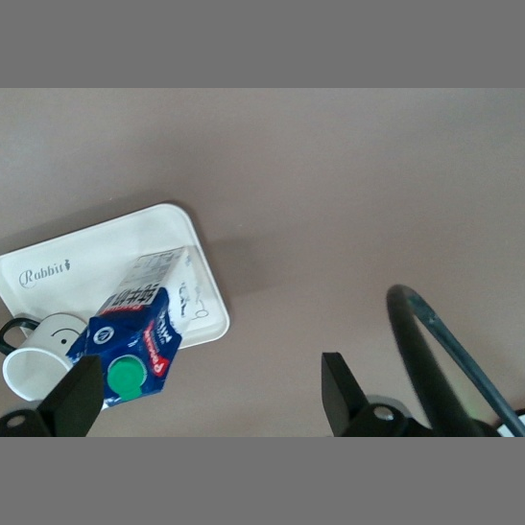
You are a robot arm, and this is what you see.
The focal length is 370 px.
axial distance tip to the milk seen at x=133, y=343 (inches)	6.4
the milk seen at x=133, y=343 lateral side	left
